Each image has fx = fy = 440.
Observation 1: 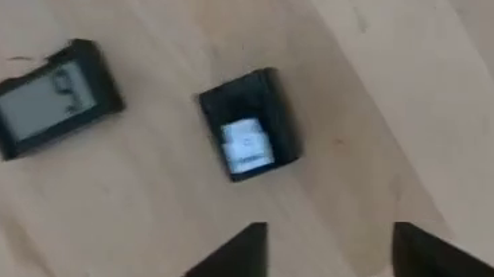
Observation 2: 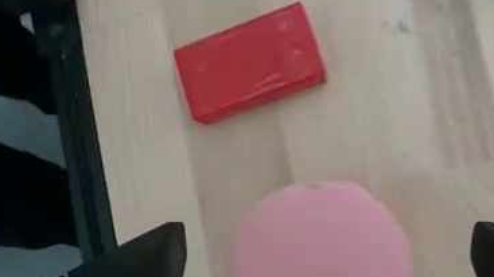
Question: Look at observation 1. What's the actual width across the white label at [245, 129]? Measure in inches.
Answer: 0.7

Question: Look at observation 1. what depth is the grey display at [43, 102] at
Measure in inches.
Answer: 7.8

